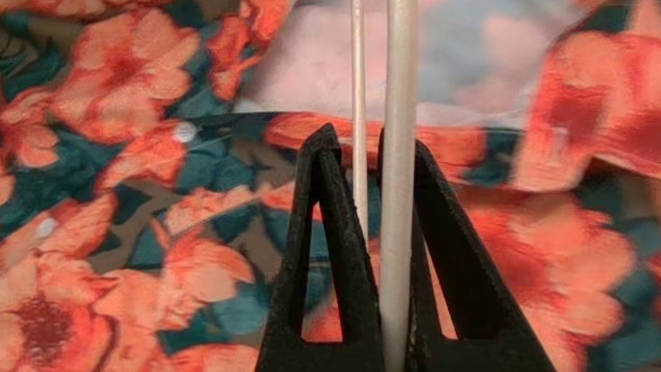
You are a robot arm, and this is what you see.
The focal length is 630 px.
- distance from camera to pixel (15, 153): 38.6 centimeters.
- more distant of pixel (652, 322) / pixel (91, 247): Pixel (91, 247).
- direct distance pixel (169, 73)–pixel (228, 71): 4.3 centimeters.
- distant one of pixel (228, 71), pixel (603, 203): Pixel (228, 71).
- measured depth of pixel (169, 73): 36.8 centimeters.
- measured distance pixel (15, 153) to pixel (603, 203): 33.9 centimeters.
- measured depth of pixel (22, 182): 37.8 centimeters.
